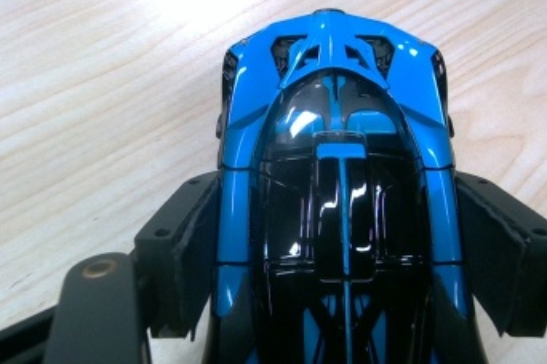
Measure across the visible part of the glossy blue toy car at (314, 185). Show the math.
Actual size ≈ 5.5 cm
Endpoints: (223, 185), (453, 185)
Size in the image = 453 − 223 = 230 px
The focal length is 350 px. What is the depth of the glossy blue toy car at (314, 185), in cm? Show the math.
Distance = focal length × actual size / size in the image = 350 × 5.5 / 230 = 8.4 cm
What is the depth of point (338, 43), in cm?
9.6
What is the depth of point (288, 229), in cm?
8.0
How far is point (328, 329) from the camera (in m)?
0.075
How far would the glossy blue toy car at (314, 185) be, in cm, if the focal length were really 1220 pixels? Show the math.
Distance = focal length × actual size / size in the image = 1220 × 5.5 / 230 = 29.2 cm
